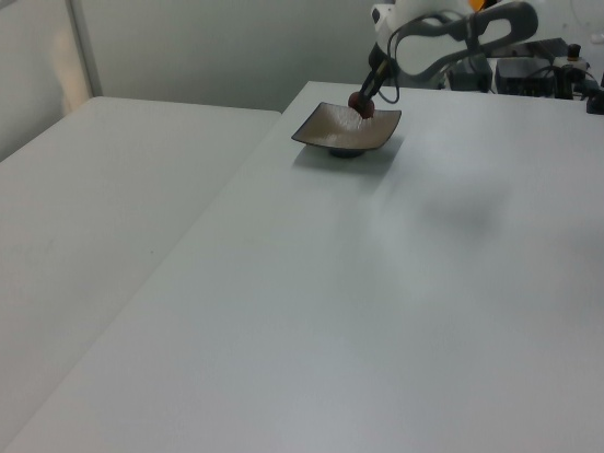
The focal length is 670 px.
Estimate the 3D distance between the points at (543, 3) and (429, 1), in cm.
23.3
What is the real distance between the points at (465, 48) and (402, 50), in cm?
11.5
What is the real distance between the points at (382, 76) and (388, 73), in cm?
1.4
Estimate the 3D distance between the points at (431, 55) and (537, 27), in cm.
17.5
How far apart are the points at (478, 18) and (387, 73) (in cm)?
30.0
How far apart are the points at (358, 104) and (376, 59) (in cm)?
13.7
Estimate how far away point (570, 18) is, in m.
1.001
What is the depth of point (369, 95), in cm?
136.9
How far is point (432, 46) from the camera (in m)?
1.126
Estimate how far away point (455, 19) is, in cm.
117.2
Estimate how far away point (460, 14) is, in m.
1.179
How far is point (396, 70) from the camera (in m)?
1.341
